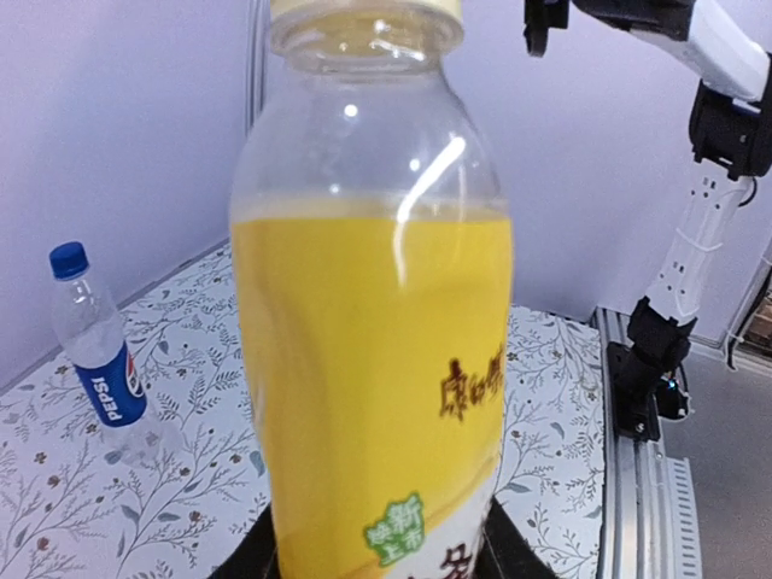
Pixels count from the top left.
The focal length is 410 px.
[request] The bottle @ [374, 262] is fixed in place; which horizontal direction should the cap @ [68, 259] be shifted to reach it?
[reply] Right
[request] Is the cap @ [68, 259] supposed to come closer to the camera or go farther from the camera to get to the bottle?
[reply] Closer
